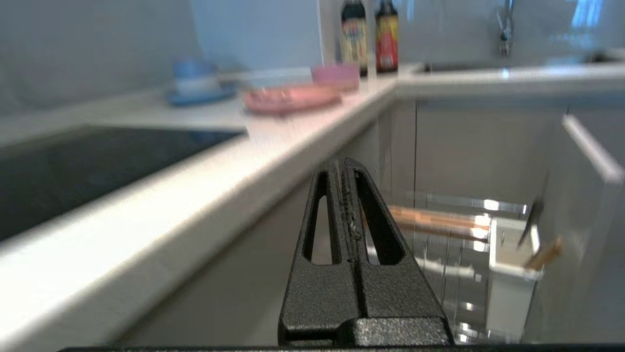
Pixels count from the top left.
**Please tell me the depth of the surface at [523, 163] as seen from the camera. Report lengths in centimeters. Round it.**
around 74 cm

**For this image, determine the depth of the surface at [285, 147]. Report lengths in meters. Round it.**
around 0.36 m

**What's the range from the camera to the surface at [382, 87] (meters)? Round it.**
around 0.72 m

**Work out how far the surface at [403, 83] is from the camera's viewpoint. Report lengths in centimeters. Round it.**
around 77 cm

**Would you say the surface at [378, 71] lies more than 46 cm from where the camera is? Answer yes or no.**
yes

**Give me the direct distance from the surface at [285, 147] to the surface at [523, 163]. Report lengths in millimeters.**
around 654 mm

